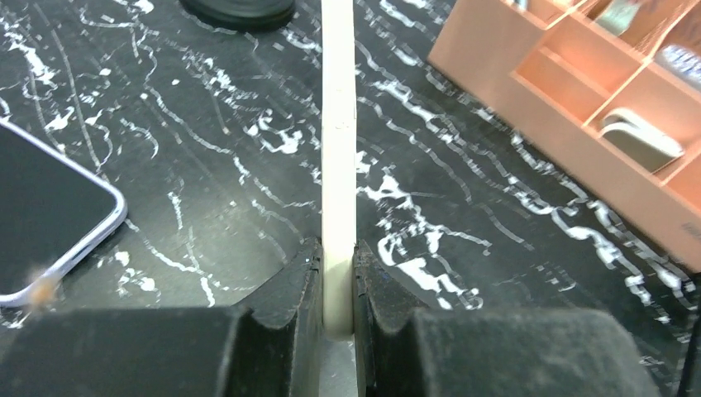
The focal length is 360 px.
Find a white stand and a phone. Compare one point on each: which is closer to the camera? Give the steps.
White stand: pixel (344, 86), depth ≈ 13.2 cm
Phone: pixel (62, 207), depth ≈ 19.4 cm
Comparison: 13.2 < 19.4
Closer to the camera: white stand
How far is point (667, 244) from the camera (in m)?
0.321
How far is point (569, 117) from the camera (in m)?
0.320
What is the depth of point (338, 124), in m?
0.131
